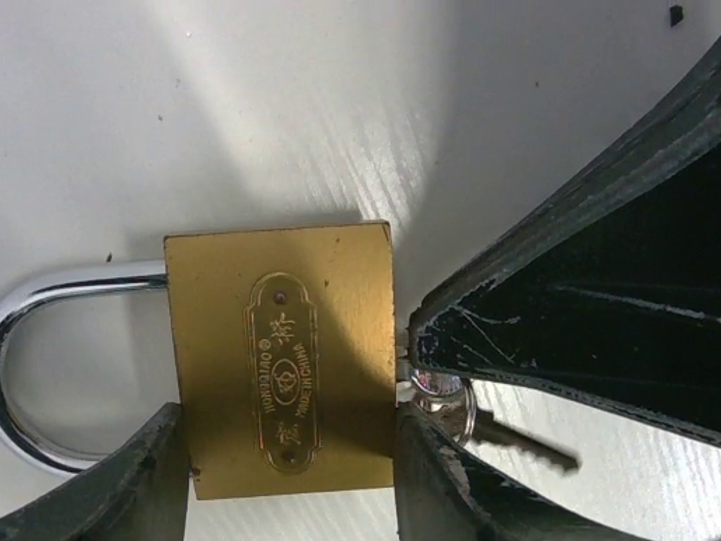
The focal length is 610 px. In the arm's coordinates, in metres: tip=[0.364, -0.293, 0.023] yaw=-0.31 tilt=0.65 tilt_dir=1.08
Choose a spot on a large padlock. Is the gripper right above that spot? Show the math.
Large padlock: pixel (282, 314)
Going straight down, the gripper lands at: (294, 413)
Offset right in the image ≈ -0.003 m
Offset up in the image ≈ 0.027 m
Image right, in the arm's axes = (cos(yaw), sin(yaw)) = (cos(-0.31), sin(-0.31)) = (0.952, -0.305)
Image up, in the arm's axes = (-sin(yaw), cos(yaw)) = (0.305, 0.952)
Move = offset right × image right + offset up × image up = -0.003 × (0.952, -0.305) + 0.027 × (0.305, 0.952) = (0.005, 0.027) m
Goal = tip + move = (0.364, -0.293) + (0.005, 0.027) = (0.369, -0.266) m
Length of the move = √(0.005² + 0.027²) = 0.027 m
Lined up (within 0.02 m)? 0.027 ≥ 0.02, so no
